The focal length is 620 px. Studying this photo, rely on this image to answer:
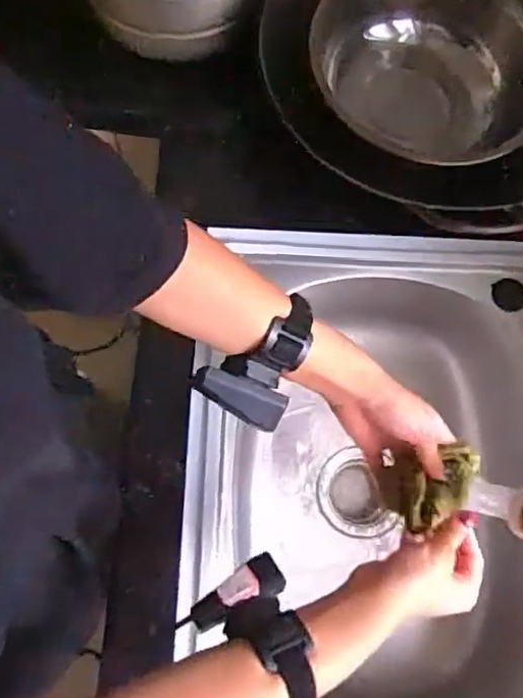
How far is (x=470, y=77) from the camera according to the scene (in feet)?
2.334

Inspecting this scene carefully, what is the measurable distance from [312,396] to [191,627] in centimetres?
39.1

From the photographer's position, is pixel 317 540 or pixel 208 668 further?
pixel 317 540

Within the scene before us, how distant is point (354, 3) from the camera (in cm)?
69.8

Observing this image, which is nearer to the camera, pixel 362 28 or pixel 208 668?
pixel 208 668

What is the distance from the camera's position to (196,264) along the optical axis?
40.3cm

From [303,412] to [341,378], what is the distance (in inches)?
12.78

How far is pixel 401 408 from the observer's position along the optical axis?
0.492 m

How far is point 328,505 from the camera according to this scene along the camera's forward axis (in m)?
0.784

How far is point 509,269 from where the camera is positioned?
0.689 m

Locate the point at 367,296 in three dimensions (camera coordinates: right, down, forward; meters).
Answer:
(0.122, -0.064, 0.719)

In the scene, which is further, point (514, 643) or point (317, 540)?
point (317, 540)

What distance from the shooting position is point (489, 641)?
66.8 centimetres

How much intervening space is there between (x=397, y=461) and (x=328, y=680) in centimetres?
19.7

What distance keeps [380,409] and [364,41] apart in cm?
47.7

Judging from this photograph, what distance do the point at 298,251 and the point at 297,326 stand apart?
259mm

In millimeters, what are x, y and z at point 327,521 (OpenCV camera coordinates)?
(80, 210, 779)

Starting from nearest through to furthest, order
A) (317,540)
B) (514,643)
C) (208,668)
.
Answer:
(208,668)
(514,643)
(317,540)

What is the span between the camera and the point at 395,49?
0.726 m

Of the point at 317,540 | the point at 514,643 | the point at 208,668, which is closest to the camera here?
the point at 208,668

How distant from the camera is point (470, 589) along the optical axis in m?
0.481

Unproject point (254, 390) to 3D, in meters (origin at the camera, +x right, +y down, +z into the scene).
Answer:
(-0.006, 0.029, 0.460)

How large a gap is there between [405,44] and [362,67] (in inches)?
2.20
